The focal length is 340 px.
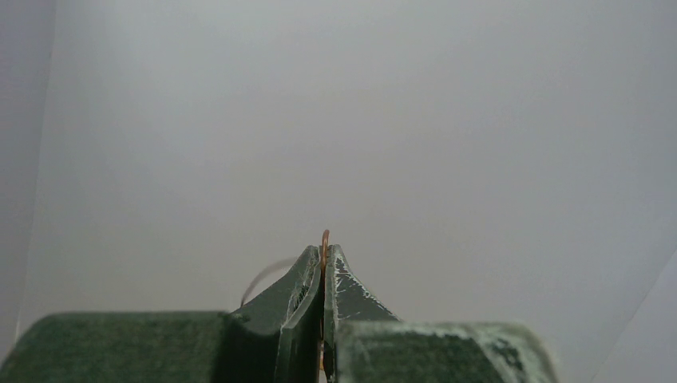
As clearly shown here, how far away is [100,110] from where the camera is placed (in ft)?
1.784

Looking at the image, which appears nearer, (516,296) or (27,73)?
(27,73)

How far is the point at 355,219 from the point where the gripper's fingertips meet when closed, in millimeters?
473

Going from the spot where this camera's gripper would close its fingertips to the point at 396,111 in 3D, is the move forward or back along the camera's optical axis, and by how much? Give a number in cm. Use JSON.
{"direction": "forward", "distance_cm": 43.0}

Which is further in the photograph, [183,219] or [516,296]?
[516,296]

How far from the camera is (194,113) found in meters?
0.555

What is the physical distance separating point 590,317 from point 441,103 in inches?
22.86

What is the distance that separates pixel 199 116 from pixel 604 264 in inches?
32.61

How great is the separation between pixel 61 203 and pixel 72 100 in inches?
6.81

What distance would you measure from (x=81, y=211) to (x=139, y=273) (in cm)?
14.2

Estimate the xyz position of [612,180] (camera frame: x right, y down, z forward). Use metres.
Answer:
(0.511, -0.027, 0.645)

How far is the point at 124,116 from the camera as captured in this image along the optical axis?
0.548 metres

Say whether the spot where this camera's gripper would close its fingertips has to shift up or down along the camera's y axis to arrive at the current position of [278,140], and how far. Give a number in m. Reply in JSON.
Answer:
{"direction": "up", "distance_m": 0.115}

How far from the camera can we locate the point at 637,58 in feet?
1.930

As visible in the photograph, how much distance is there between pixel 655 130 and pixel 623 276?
11.87 inches

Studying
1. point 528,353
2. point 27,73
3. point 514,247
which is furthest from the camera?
point 514,247

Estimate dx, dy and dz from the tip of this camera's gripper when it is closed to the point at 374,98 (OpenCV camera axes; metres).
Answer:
(0.058, -0.185, 0.422)

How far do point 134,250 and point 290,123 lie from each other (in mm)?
355

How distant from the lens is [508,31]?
22.05 inches

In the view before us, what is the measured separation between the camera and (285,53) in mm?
545

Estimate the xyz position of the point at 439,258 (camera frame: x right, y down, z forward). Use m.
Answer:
(0.183, 0.123, 0.655)

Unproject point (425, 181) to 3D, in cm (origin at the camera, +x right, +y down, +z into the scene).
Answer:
(14.7, -2.4, 61.3)

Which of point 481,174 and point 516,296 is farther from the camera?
point 516,296

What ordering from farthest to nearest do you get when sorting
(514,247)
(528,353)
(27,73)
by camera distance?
(514,247) > (27,73) > (528,353)

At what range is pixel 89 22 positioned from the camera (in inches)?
20.30

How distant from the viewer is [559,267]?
0.688 metres

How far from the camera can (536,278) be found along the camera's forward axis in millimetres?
689
